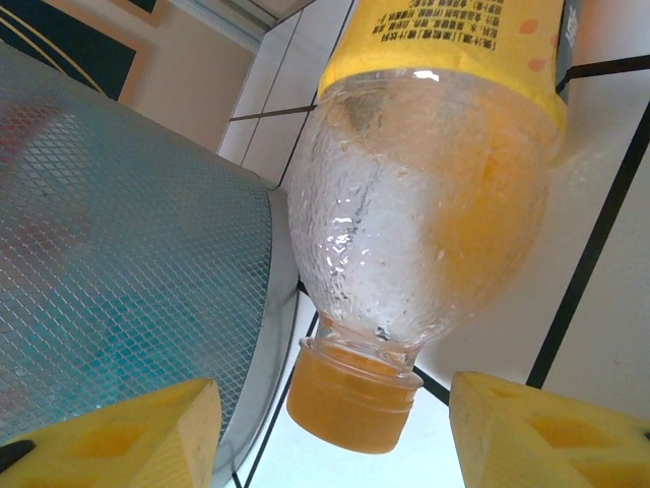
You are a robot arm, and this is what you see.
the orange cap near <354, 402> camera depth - 7.8 cm
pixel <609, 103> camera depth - 10.4 cm
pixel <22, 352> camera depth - 13.8 cm
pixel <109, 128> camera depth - 17.9 cm
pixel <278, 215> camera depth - 21.9 cm
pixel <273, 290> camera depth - 19.2 cm
